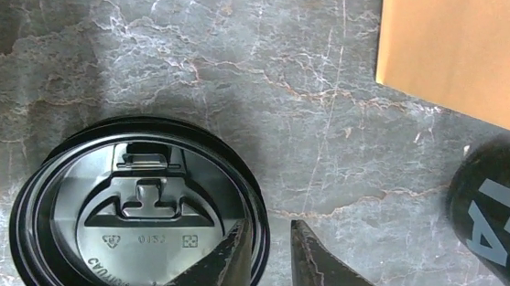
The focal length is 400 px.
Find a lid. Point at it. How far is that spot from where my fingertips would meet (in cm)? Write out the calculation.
Where the fingertips would meet: at (270, 227), depth ≈ 15.0 cm
Lid: at (137, 195), depth ≈ 14.8 cm
Forward = object depth - fingertip depth = 14.8 - 15.0 = -0.2 cm
Right of the fingertips ≈ -4.9 cm
Down from the fingertips ≈ -1.2 cm
Distance = √(forward² + right² + down²) = √((-0.2)² + (-4.9)² + (-1.2)²) = 5.0 cm
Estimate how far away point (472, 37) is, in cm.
12.2
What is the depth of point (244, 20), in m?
0.159
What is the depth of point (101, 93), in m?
0.156
